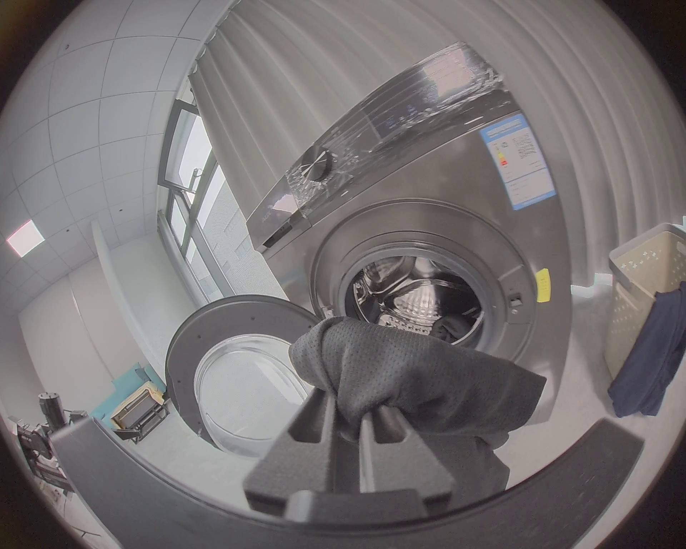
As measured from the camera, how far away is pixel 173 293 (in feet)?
8.588

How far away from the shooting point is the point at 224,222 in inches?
73.10

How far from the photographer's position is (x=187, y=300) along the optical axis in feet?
9.106

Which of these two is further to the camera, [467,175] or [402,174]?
[402,174]

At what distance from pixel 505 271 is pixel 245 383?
529 millimetres

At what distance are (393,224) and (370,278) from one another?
1.466ft

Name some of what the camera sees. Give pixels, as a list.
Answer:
- navy garment (654, 358)

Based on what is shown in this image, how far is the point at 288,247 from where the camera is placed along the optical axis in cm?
40.6

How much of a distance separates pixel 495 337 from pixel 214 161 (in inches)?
94.02

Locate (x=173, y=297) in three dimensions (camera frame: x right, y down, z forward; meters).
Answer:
(-3.078, 0.424, 2.595)

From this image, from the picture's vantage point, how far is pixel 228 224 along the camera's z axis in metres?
1.837

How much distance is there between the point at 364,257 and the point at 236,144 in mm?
1285

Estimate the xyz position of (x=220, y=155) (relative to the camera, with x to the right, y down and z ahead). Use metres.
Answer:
(-0.908, -0.875, 1.063)

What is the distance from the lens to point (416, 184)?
0.756 ft

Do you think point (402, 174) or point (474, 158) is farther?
point (402, 174)

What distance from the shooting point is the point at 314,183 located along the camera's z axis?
0.971 feet

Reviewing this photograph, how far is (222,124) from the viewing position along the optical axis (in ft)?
3.102

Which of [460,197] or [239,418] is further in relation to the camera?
[239,418]
